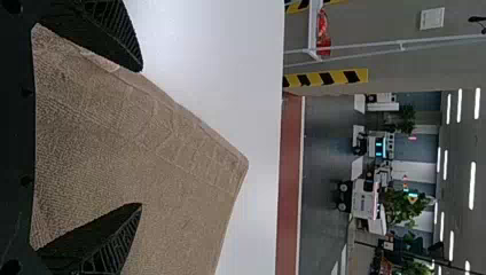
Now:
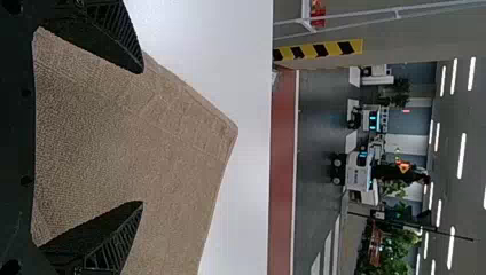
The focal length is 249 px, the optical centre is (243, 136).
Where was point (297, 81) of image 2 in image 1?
[303, 107]
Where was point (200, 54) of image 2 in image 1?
[214, 91]
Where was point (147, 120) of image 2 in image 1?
[162, 157]
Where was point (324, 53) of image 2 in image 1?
[330, 81]
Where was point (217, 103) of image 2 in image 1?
[229, 138]
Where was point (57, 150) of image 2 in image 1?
[77, 190]
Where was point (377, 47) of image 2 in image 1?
[382, 77]
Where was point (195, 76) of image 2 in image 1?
[209, 112]
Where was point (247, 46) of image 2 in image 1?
[258, 81]
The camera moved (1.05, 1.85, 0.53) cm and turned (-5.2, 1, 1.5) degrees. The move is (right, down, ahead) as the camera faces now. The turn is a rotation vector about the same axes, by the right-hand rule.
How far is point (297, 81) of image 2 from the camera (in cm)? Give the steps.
In image 1: (303, 107)
Lens distortion: small
With the camera's turn undone = (303, 107) rotated by (5.2, -1, -1.5) degrees = (298, 82)
Shift in x = 298 - 297 = 1 px, too small to triangulate
Depth by eye ~ 302.5 cm
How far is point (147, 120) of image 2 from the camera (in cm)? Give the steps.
In image 1: (162, 157)
Lens distortion: small
With the camera's turn undone = (162, 157) rotated by (5.2, -1, -1.5) degrees = (158, 137)
Shift in y = 137 - 120 = 17 px
Pixels from centre = 137 - 136 = 1 px
Depth = (focal length * move down - pixels from centre * move ahead) / shift = (249 * 1.85 - 1 * 0.53) / 17 = (460.65 - 0.53) / 17 = 460.12 / 17 = 27.1 cm
